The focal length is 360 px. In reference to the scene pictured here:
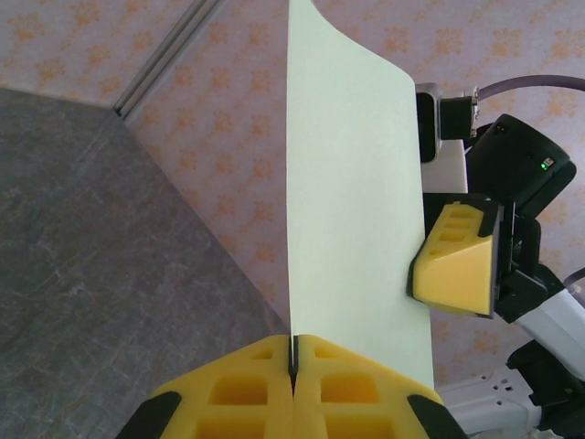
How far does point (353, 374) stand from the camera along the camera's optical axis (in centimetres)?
7.0

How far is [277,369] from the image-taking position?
0.072 m

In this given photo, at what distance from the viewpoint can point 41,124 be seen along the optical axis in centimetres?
59.1

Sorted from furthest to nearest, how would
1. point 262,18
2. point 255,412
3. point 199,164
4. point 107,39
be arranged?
point 199,164
point 262,18
point 107,39
point 255,412

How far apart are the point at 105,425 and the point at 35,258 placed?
0.211 meters

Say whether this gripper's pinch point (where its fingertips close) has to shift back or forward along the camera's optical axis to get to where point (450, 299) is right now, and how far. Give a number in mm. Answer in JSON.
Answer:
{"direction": "forward", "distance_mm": 57}

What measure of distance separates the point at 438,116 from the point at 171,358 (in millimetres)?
442

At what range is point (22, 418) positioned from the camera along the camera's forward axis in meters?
0.318

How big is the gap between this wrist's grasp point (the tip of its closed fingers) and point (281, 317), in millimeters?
762

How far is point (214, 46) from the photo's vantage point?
79.1 cm

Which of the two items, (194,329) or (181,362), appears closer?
(181,362)

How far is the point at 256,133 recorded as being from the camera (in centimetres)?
79.3

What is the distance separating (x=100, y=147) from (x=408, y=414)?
2.425 ft

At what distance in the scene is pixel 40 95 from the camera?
0.638 metres

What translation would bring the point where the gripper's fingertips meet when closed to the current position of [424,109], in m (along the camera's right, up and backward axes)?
(0.075, 0.097, -0.107)

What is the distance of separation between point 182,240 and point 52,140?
268 millimetres

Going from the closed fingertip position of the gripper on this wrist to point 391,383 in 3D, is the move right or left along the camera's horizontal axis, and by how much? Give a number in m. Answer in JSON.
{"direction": "right", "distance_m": 0.018}

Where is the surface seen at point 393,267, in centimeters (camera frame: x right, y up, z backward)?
(4.4, -2.0, -15.0)

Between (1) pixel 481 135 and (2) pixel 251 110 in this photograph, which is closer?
(1) pixel 481 135

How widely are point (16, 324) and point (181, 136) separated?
0.570m

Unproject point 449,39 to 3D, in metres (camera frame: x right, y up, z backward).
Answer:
(0.296, 0.332, -0.655)

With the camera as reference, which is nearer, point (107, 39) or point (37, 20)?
point (37, 20)

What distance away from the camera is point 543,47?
0.615m

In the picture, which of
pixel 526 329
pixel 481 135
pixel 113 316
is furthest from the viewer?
pixel 113 316

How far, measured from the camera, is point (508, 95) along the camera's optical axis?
2.119 feet

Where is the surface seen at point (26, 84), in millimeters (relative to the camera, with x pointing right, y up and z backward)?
(-462, 239, -627)

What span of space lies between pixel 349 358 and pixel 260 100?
76.4 centimetres
